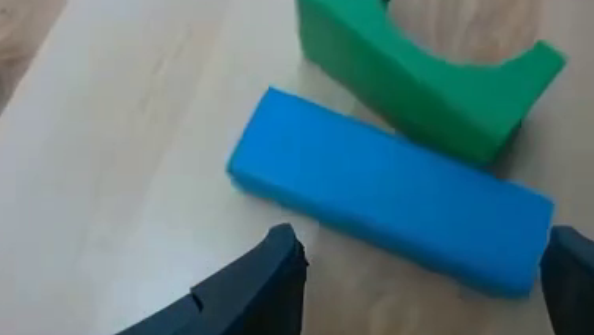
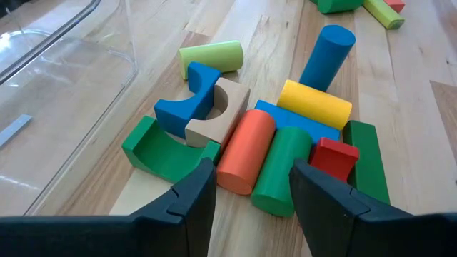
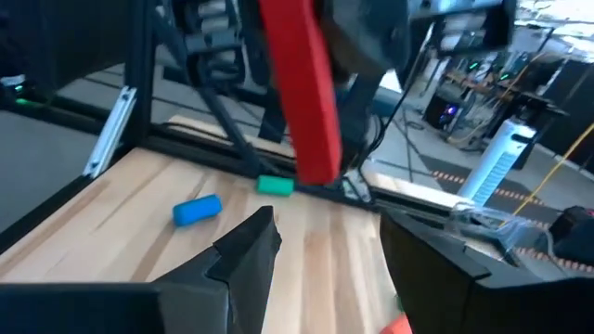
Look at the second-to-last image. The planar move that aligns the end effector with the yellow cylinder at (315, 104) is 2.5 inches right and 0.3 inches up.
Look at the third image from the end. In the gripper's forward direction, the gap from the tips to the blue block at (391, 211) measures 0.4 inches.
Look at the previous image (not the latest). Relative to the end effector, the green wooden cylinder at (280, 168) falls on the right.
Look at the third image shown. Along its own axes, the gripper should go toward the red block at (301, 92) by 0.4 inches left and 1.7 inches up.
